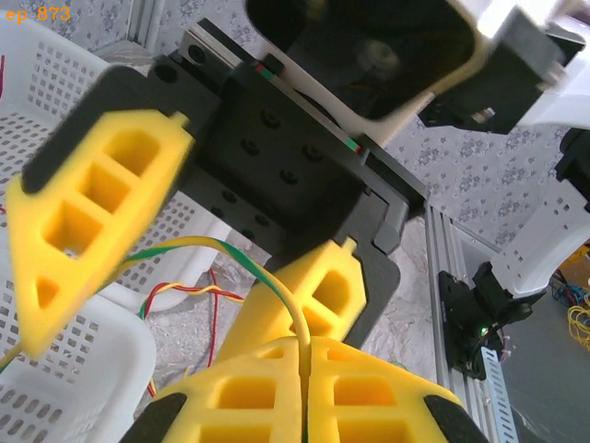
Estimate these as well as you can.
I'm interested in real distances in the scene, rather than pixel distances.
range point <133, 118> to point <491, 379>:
26 in
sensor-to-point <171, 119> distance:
4 in
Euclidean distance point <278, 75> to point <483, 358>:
24 in
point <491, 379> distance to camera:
22 in
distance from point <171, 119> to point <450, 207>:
33 in
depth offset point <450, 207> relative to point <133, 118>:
30 in
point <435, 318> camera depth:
24 in
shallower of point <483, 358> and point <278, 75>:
Point <278, 75>
